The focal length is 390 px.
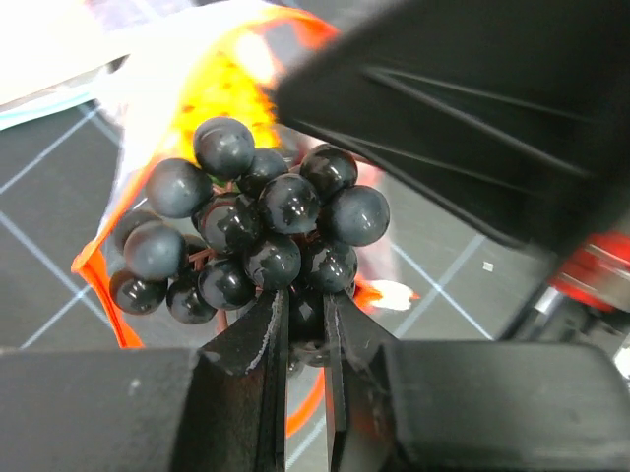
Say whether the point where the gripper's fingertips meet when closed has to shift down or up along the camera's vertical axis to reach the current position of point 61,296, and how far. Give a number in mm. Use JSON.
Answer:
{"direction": "down", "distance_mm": 29}

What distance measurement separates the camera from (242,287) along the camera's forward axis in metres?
0.116

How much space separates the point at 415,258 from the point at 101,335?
0.272 metres

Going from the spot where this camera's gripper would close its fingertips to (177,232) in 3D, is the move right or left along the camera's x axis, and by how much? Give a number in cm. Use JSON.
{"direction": "left", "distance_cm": 3.8}

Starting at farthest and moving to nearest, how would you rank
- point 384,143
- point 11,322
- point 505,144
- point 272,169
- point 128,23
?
point 128,23, point 11,322, point 272,169, point 384,143, point 505,144

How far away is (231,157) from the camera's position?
0.364ft

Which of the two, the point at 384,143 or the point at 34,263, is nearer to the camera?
the point at 384,143

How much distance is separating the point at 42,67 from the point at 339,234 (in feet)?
1.160

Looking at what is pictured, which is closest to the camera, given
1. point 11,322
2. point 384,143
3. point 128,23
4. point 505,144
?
point 505,144

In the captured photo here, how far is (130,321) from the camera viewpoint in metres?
0.310

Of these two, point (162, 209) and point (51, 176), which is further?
point (51, 176)

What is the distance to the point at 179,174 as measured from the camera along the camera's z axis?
0.109m

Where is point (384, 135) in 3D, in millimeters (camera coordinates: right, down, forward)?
(17, -26, 96)

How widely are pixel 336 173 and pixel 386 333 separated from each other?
0.158ft

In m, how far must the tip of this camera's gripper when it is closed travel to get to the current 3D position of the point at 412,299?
0.217

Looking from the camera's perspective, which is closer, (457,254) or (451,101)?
(451,101)

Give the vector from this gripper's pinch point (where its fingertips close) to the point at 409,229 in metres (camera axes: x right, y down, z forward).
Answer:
(0.088, -0.026, 0.203)

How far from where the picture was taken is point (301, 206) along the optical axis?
10.5 cm

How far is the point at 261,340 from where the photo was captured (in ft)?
0.272

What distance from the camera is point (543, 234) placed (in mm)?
79

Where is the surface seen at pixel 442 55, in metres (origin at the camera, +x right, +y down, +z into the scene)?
(0.025, -0.036, 0.075)

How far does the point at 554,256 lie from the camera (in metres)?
0.077

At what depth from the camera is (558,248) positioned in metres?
0.076

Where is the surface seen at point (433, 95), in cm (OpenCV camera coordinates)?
(2.5, -3.0, 8.1)

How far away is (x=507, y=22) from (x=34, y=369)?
82mm

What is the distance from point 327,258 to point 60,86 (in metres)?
0.337

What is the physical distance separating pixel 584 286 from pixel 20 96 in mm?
410
